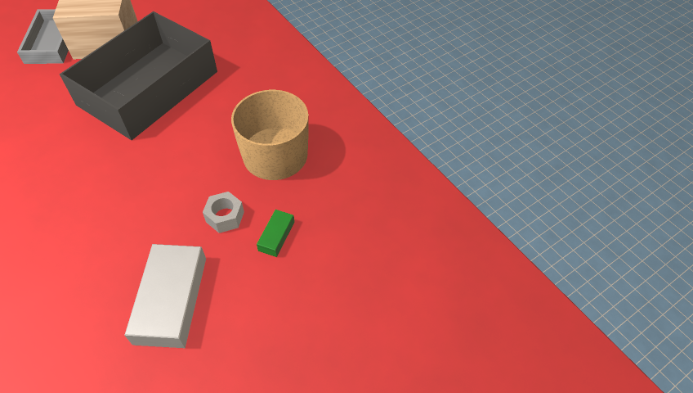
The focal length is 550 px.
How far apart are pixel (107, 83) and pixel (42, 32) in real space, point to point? 13.5cm
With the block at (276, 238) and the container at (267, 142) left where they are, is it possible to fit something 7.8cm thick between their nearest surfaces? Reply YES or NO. NO
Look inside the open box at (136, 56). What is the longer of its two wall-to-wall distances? 12.8cm
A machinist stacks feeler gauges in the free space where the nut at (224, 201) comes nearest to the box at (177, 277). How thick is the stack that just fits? 2.9cm
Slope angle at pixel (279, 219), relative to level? 0 degrees
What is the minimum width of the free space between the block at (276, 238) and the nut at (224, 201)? 2.8cm
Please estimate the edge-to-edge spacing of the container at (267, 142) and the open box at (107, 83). 10.0cm
